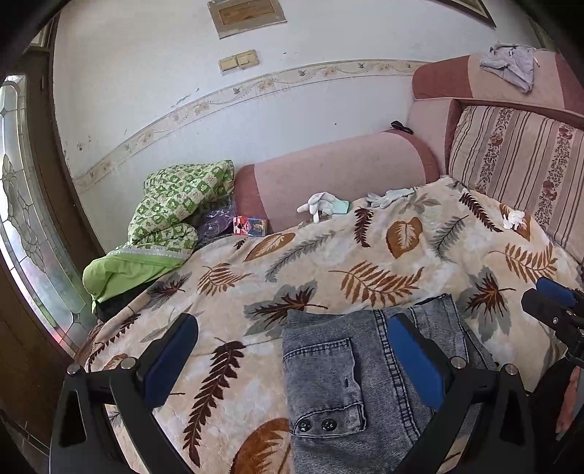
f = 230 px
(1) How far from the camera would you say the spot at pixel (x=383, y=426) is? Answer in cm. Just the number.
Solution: 14.8
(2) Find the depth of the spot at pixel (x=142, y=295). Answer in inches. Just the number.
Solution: 20.7
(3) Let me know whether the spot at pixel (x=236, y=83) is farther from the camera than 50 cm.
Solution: Yes.
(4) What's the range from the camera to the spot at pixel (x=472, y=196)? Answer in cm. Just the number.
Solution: 51.0
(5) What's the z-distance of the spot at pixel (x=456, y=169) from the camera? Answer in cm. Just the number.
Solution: 63.4
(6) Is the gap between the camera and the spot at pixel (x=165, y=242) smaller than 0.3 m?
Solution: No.
